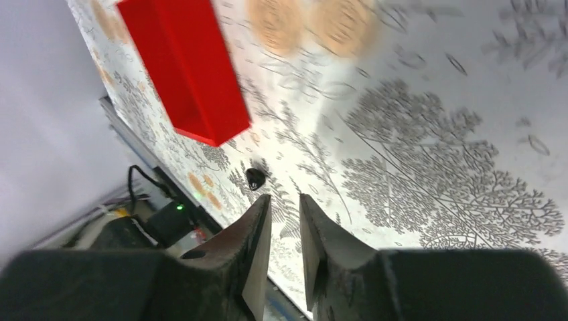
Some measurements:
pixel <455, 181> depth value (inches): 5
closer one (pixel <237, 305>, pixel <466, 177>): pixel <237, 305>
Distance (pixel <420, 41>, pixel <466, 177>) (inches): 2
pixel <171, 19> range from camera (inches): 6
